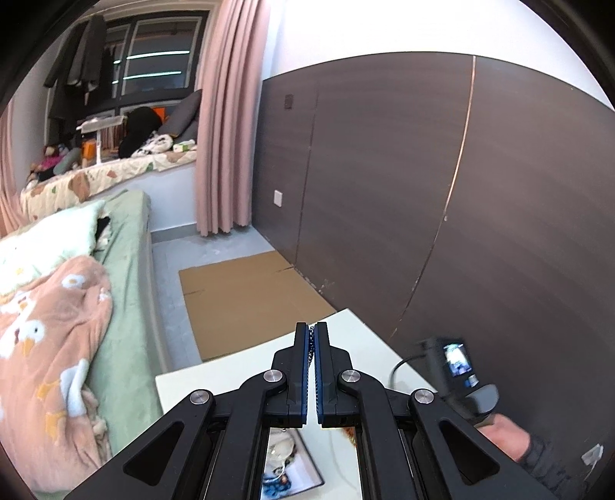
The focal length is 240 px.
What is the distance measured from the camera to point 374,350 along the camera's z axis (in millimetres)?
451

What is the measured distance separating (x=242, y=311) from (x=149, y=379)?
2.559 ft

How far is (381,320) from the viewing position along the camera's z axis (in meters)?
0.931

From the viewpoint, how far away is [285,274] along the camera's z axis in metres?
1.394

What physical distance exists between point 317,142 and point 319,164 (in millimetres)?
110

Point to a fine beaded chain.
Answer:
[311,344]

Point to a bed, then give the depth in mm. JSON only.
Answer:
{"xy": [123, 269], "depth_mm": 555}

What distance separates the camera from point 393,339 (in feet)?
2.925

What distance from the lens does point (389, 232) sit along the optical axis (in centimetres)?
81.5

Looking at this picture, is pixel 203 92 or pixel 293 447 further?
pixel 203 92

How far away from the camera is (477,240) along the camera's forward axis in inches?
21.46

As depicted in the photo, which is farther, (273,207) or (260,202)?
(260,202)

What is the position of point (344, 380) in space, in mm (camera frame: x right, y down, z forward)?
(12, 38, 74)

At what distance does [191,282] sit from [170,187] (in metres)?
0.728

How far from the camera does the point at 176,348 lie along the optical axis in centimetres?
85.4

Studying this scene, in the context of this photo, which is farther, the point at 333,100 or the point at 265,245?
the point at 265,245

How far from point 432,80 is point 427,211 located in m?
0.440

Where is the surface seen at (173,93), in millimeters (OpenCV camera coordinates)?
(-1336, -1720, 1575)

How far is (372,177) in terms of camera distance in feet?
2.674

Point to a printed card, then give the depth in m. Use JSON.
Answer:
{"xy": [284, 462], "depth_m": 0.245}
